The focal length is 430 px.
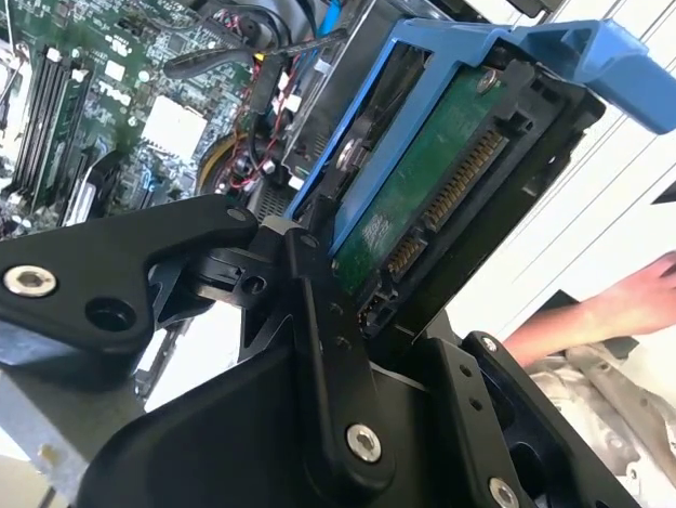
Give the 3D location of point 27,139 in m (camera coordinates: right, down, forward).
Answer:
(-0.273, -0.101, 0.370)

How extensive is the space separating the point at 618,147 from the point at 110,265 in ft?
1.527

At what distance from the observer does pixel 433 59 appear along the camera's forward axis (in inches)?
4.85

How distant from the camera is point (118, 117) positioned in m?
0.369

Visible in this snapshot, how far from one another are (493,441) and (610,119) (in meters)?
0.414

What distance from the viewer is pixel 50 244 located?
0.072m

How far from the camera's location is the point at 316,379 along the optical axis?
0.072m

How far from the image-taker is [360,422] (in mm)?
68

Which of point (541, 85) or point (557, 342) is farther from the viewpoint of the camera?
point (557, 342)

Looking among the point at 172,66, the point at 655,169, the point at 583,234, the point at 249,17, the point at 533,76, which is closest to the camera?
the point at 533,76

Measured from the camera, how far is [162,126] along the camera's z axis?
369 mm

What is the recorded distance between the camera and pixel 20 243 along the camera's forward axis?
69mm

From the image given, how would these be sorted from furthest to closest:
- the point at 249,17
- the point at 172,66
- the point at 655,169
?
the point at 655,169
the point at 249,17
the point at 172,66

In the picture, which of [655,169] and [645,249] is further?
[645,249]

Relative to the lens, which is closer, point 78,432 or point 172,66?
point 78,432

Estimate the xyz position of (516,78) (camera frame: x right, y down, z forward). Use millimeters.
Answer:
(36, -36, 86)

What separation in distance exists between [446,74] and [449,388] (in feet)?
0.251

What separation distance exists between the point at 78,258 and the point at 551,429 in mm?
103

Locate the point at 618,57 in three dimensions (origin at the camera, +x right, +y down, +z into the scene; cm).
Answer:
(4.9, -3.4, 7.4)

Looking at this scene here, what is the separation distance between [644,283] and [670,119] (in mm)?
651

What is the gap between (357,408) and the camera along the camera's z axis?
2.77 inches

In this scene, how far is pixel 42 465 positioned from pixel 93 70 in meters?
0.377

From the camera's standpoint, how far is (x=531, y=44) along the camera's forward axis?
0.300 ft
